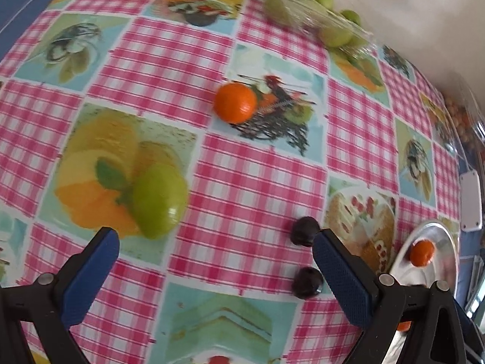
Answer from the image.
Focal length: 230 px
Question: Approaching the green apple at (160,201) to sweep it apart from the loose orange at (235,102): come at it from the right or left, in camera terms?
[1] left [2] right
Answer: 2

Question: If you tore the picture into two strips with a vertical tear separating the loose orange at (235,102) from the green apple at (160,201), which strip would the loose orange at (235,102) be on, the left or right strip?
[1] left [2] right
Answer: 2

